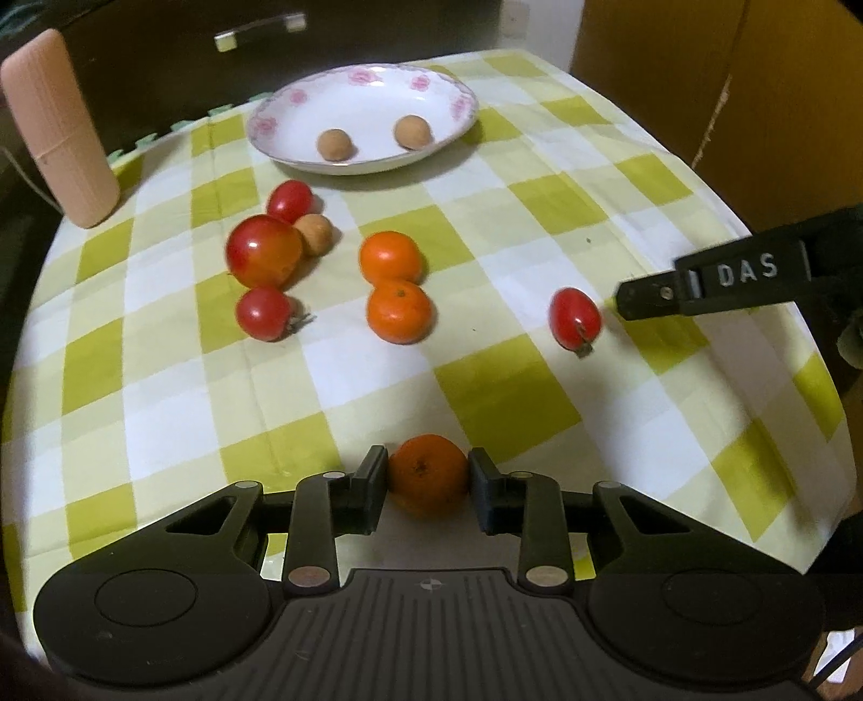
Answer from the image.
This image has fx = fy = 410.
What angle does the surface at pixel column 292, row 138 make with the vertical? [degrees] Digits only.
73
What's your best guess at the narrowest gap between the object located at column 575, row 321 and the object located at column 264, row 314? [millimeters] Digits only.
131
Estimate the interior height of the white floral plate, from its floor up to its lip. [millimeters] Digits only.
28
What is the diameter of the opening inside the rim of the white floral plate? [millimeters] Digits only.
172
